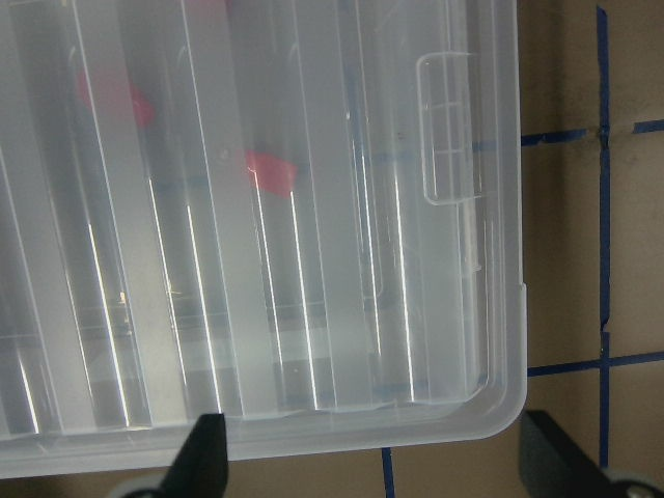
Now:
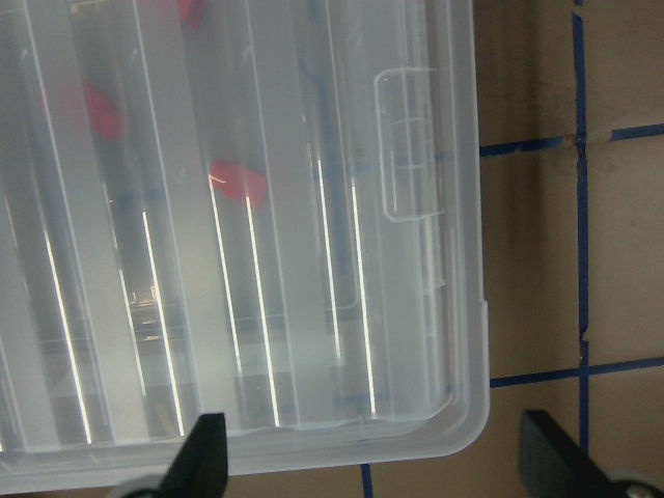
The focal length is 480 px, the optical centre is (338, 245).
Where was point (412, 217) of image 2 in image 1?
[451, 200]
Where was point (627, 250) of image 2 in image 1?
[648, 241]
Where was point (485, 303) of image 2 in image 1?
[524, 286]
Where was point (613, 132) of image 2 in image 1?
[636, 125]
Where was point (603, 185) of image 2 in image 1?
[625, 177]
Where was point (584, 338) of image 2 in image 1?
[605, 330]
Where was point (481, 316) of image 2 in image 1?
[522, 298]
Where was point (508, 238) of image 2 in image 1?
[532, 229]
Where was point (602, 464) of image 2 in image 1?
[622, 454]
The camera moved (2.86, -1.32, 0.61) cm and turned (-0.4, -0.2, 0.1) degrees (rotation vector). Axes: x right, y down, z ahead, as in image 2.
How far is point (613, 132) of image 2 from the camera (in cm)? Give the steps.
Match in image 1: (636, 125)
Lens distortion: small
Without the rotation = (636, 125) rotated by (0.4, 0.2, -0.1) degrees = (639, 121)
Shift in x = 639 - 613 = 26 px
Pixels from centre = 639 - 338 = 301 px
Depth = (focal length * move right - pixels from centre * move ahead) / shift = (480 * 2.86 - 301 * 0.61) / 26 = (1372.8 - 183.61) / 26 = 1189.19 / 26 = 45.7 cm
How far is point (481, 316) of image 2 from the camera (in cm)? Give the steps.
Match in image 1: (522, 298)
Lens distortion: small
Without the rotation = (522, 298) rotated by (0.4, 0.2, -0.1) degrees = (524, 294)
Shift in x = 524 - 481 = 43 px
Pixels from centre = 524 - 338 = 186 px
Depth = (focal length * move right - pixels from centre * move ahead) / shift = (480 * 2.86 - 186 * 0.61) / 43 = (1372.8 - 113.46) / 43 = 1259.34 / 43 = 29.3 cm
